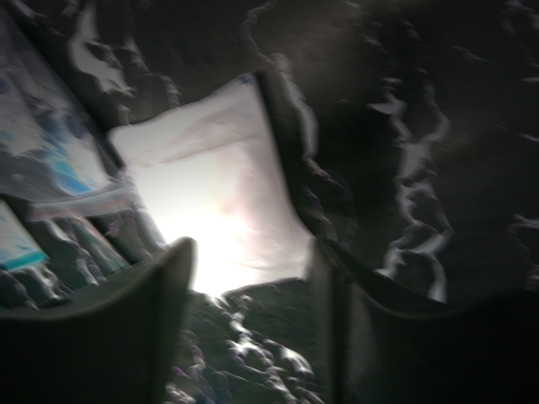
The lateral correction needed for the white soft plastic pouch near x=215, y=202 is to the left.
